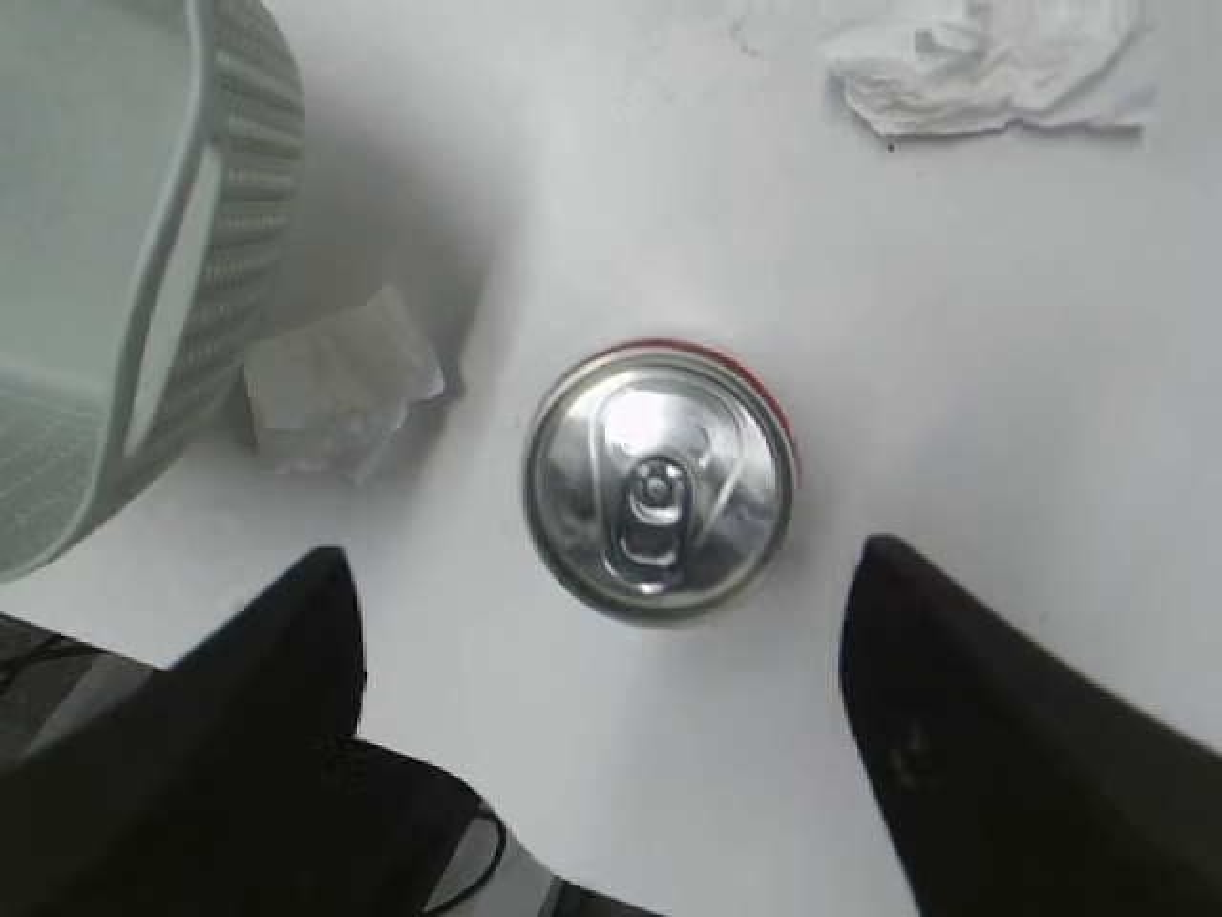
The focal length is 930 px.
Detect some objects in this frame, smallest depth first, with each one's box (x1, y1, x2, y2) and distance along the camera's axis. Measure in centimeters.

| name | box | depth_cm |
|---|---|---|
| crumpled white tissue | [821, 0, 1157, 136] | 27.6 |
| crumpled white tissue | [244, 287, 443, 483] | 31.8 |

